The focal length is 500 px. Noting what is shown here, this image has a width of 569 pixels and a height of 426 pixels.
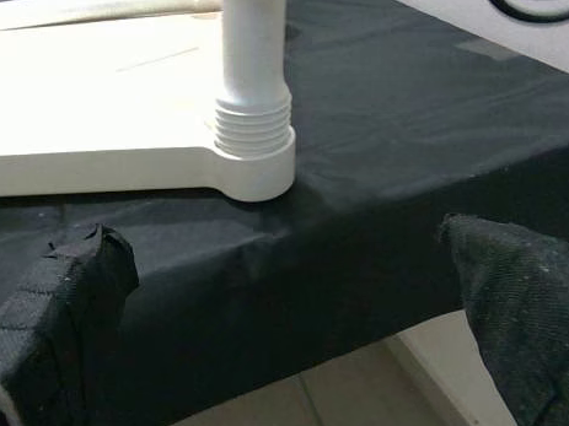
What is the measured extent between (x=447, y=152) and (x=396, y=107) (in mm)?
77

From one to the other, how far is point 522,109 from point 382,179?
145 millimetres

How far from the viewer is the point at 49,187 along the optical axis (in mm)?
335

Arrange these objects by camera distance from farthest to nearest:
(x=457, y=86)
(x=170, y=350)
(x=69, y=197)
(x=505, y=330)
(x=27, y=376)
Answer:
(x=457, y=86), (x=69, y=197), (x=170, y=350), (x=505, y=330), (x=27, y=376)

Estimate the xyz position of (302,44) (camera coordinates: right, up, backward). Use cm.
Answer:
(1.9, 18.1, -53.1)

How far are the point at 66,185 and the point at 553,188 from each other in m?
0.33

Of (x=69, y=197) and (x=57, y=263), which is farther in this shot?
(x=69, y=197)

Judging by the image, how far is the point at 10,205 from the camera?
33.3cm

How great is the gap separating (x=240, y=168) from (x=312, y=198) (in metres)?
0.05

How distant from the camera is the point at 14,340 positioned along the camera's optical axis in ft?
0.21

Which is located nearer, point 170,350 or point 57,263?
point 57,263

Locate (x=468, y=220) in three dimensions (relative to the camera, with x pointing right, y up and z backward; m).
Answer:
(0.036, -0.001, -0.101)

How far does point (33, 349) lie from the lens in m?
0.07

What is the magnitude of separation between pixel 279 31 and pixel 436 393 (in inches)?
30.43

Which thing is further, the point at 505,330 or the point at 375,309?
the point at 375,309

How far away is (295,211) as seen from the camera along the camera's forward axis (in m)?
0.31

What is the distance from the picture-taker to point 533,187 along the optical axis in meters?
0.34

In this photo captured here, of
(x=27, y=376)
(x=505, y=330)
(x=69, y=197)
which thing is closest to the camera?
(x=27, y=376)

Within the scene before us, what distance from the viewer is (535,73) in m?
0.44

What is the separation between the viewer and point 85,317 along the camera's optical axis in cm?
7.9

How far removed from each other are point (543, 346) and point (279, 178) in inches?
9.65

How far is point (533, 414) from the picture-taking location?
0.08 metres

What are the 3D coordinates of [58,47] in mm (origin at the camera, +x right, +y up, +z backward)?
(-244, 179, -519)
